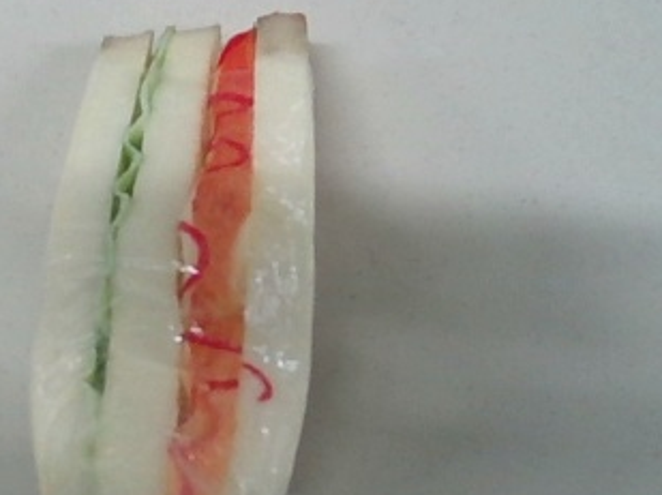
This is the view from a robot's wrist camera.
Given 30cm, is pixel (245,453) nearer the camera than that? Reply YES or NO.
YES
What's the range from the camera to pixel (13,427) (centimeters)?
22.5cm
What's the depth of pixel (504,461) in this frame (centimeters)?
23.5cm
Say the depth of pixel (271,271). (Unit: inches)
5.9in
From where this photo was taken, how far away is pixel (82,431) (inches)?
5.2in
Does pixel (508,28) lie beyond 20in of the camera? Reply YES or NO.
NO
